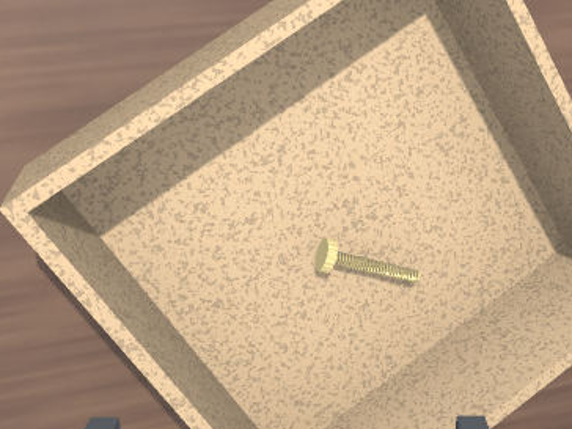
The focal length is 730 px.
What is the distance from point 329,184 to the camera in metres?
0.26

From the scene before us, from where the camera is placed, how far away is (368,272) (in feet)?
0.88

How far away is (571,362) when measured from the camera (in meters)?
0.24

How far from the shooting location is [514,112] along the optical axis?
0.25 metres

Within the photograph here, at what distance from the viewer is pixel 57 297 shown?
25.1 cm

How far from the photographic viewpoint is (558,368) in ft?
0.78

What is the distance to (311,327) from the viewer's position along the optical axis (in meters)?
0.27

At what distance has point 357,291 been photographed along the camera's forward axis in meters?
0.27

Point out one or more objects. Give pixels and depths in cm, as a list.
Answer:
- bin (370, 165): 25.9 cm
- bolt (371, 266): 26.1 cm
